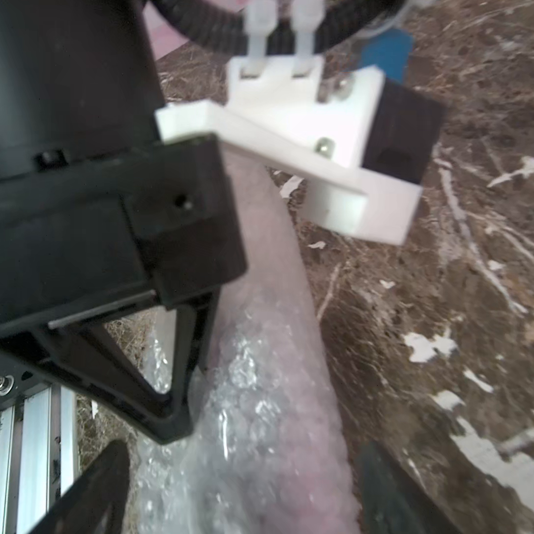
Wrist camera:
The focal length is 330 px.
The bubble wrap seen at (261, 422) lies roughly 1.9 cm from the fingertips.
